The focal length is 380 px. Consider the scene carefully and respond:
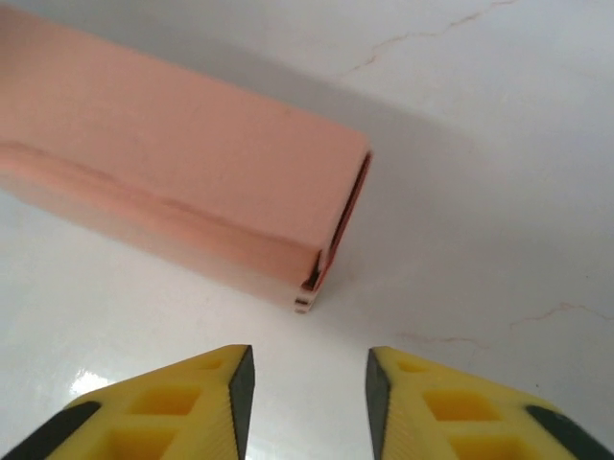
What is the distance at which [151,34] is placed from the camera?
8.49 inches

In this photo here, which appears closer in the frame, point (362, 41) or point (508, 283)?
point (508, 283)

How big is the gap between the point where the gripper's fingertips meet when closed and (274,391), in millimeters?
100

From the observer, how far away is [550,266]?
7.45 inches

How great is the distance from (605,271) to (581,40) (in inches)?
5.09

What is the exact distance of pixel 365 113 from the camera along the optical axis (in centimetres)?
20.5

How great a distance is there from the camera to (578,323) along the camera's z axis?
7.26 inches

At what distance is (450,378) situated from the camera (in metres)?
0.07

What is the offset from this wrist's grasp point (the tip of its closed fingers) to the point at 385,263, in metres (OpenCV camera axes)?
(0.039, -0.017, 0.097)

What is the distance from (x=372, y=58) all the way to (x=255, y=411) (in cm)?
19.6

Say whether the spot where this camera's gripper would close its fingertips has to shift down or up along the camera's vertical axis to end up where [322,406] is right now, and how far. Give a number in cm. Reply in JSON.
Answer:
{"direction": "down", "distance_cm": 5.1}

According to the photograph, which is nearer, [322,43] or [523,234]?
[523,234]

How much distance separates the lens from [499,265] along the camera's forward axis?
190mm

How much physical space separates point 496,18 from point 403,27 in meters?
0.05

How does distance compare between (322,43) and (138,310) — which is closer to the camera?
(138,310)

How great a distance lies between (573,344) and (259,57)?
0.22m

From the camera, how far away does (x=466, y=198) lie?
196 millimetres

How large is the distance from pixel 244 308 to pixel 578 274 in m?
0.17

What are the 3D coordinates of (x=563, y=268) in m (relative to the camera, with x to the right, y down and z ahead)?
(0.131, 0.020, 0.189)

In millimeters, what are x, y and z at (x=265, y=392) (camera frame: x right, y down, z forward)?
(-19, 79, 182)

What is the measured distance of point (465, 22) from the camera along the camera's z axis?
0.699 ft

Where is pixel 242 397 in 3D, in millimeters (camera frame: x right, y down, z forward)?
(-14, 38, 85)

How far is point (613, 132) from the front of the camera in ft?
0.66

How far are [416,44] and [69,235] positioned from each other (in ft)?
0.71

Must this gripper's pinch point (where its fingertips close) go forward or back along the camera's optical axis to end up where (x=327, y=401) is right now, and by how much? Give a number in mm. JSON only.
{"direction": "forward", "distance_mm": 87}
